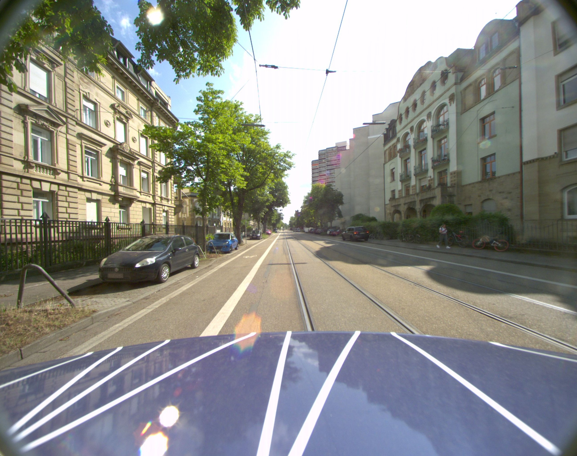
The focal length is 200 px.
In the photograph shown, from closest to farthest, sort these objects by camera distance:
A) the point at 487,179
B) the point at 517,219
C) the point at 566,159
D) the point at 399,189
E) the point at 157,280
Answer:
1. the point at 157,280
2. the point at 566,159
3. the point at 517,219
4. the point at 487,179
5. the point at 399,189

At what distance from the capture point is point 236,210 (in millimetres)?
19842

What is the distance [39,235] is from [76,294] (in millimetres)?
3826

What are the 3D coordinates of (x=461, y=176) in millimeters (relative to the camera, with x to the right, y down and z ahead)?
(16586, -5239, 19575)

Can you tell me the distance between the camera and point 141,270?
5846mm

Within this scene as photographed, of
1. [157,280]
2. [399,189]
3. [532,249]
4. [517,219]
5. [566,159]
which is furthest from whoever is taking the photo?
[399,189]

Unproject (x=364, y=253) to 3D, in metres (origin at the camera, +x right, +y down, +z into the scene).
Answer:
(4.68, 1.44, 12.71)

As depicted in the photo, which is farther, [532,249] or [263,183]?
[263,183]

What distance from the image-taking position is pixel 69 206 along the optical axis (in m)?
13.6

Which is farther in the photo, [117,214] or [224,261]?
[117,214]

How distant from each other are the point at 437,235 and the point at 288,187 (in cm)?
3597

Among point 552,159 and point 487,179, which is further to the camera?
point 487,179

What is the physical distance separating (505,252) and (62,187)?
26225 mm

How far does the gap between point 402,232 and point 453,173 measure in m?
7.92

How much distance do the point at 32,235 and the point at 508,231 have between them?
23.7 meters

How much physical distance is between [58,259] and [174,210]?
64.9 ft

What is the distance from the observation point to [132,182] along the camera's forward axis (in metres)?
19.2

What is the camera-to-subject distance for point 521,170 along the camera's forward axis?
578 inches

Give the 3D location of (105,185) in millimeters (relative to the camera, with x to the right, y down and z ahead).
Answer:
(-15119, -3690, 16636)

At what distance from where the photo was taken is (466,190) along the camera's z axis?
63.4 ft

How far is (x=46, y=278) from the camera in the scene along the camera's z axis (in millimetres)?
7141

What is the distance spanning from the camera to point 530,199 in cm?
1412

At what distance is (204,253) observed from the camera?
1155 cm
